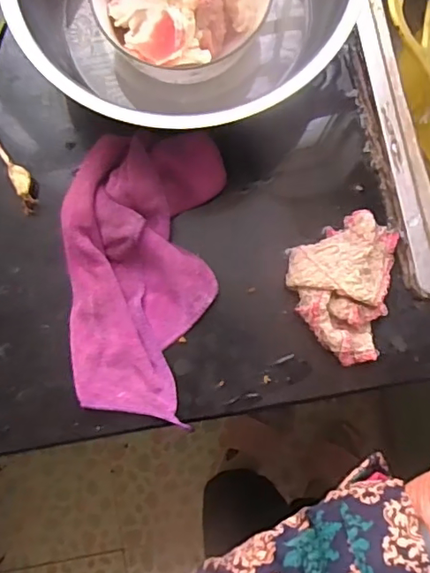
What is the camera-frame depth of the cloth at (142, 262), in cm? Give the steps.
Edges: (146, 134), (125, 413)
Actual size across the view ≈ 22.4 cm
Apparent size = √((146 − 125)² + (413 − 134)²) = 280 px
Focal length ≈ 540 px
Distance from the camera = focal length × actual size ÷ apparent size = 540 × 22.4 ÷ 280 = 43.2 cm
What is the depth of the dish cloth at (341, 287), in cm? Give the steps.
Edges: (348, 215), (347, 366)
Actual size across the view ≈ 11.9 cm
Apparent size = √((348 − 347)² + (366 − 215)²) = 151 px
Distance from the camera = focal length × actual size ÷ apparent size = 540 × 11.9 ÷ 151 = 42.6 cm
